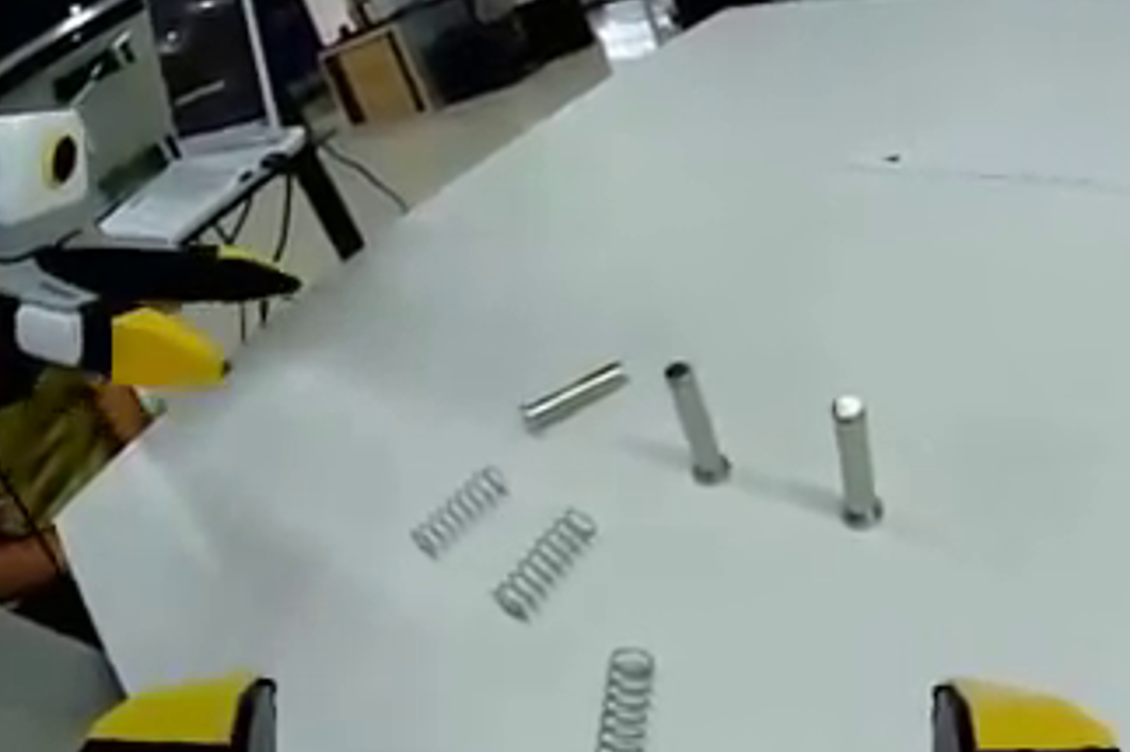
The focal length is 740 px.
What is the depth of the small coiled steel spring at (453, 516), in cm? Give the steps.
Real size ≈ 5.5 cm
Edge pixels: (421, 545), (503, 474)
Apparent size = √((503 - 421)² + (545 - 474)²) = 108 px
Distance = focal length · real size / apparent size = 740 · 5.5 / 108 = 37.7 cm
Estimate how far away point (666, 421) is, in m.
0.36
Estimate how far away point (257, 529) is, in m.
0.41
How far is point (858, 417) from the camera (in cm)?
24.4
